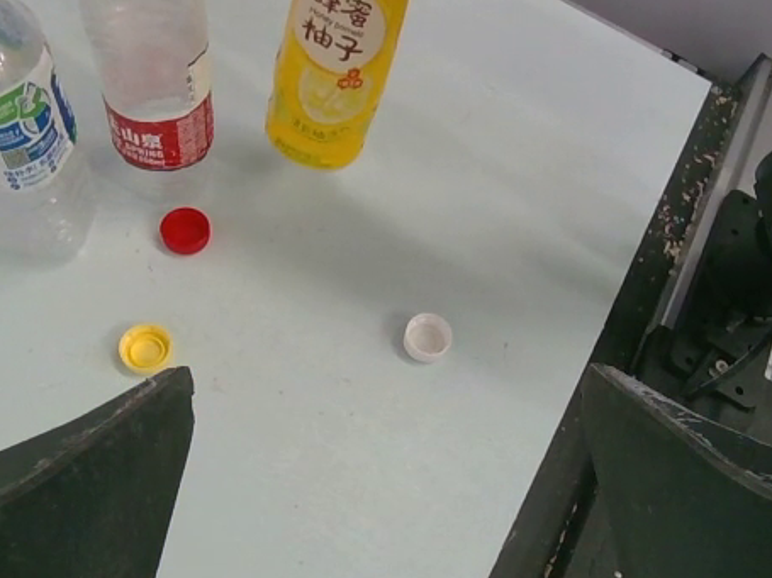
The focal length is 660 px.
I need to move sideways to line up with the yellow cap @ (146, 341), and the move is 6.0 in to the left.
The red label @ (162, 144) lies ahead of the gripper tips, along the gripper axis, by 9.9 in.
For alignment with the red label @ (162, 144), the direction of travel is left.
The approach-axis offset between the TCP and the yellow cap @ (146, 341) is 6.3 in.
